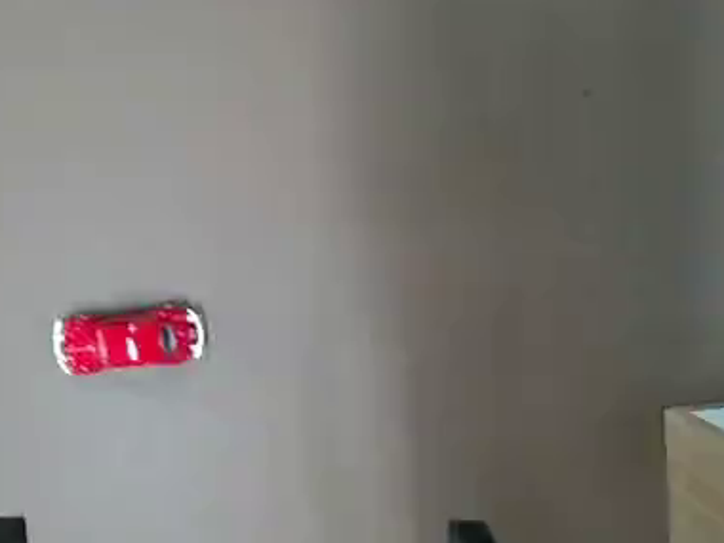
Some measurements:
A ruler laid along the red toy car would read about 12.0 centimetres.
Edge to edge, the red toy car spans 4.2 centimetres.
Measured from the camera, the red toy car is 57.4 centimetres away.
